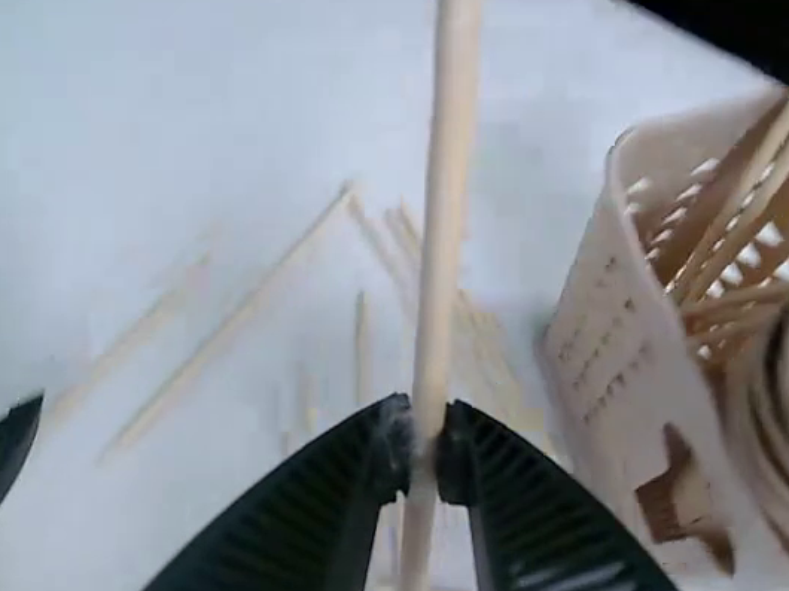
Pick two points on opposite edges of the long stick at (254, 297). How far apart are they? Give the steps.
Real span: about 18.9 cm
Edge pixels: (114, 450), (353, 190)
Apparent span = sqrt((353 - 114)^2 + (450 - 190)^2) = 353 px
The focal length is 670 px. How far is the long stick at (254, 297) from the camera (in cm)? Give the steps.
Depth = focal length * real span / apparent span = 670 * 18.9 / 353 = 35.9 cm
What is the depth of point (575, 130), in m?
0.417
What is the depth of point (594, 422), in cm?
29.3
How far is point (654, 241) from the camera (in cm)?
26.9
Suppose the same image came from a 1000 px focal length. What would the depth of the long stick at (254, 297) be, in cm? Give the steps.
Depth = focal length * real span / apparent span = 1000 * 18.9 / 353 = 53.5 cm
